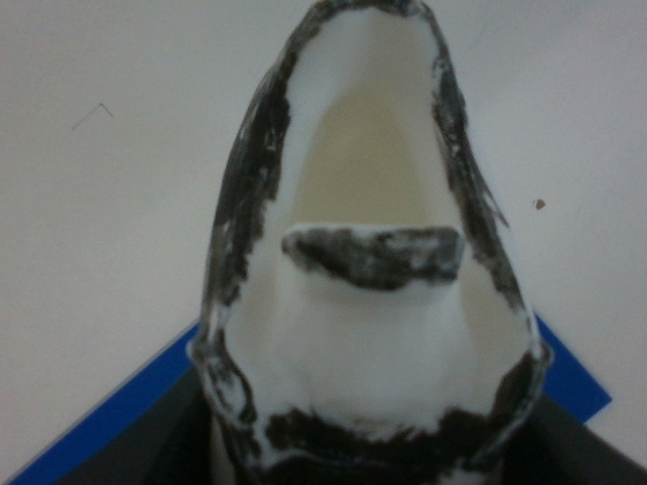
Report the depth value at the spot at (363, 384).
7.8 cm
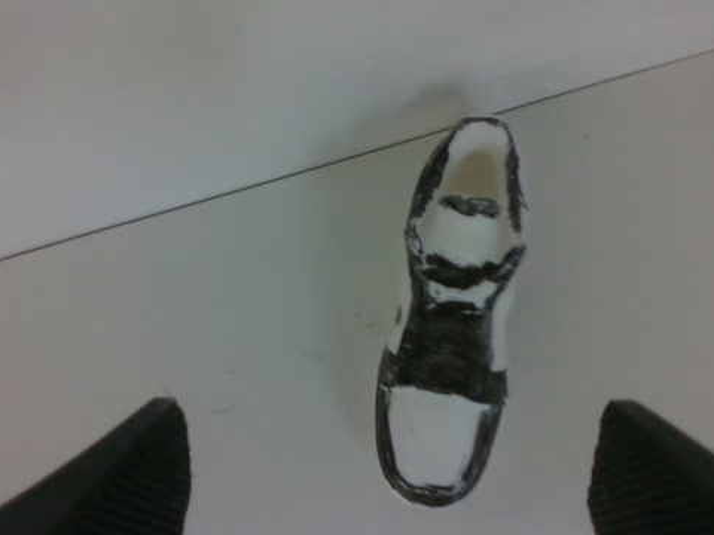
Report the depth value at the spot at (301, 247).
35.5 cm
